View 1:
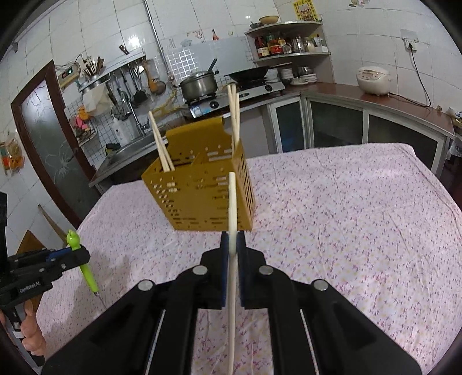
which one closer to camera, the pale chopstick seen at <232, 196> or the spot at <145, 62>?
The pale chopstick seen at <232, 196>
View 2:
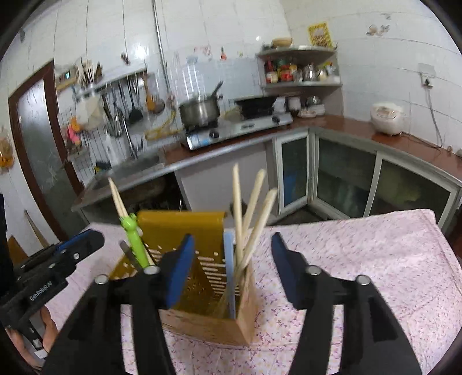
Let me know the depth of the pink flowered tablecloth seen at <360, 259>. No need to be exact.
23 cm
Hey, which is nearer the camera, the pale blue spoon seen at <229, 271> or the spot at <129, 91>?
The pale blue spoon seen at <229, 271>
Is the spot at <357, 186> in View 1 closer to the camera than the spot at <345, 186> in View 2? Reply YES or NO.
YES
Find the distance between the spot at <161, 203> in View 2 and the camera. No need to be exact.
131 cm
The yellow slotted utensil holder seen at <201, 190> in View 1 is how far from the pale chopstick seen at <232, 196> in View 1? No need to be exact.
12 cm
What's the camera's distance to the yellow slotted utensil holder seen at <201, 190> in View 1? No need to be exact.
25 cm
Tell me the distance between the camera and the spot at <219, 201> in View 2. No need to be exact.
108 cm
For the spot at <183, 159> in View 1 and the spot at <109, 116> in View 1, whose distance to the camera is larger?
The spot at <109, 116> in View 1
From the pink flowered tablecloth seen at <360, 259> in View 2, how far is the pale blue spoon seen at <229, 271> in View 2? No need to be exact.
25 cm
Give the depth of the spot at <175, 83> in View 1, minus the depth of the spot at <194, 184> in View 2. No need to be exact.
22 cm
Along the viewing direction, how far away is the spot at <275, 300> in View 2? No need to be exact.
22 cm
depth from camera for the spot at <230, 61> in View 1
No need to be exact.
131 cm
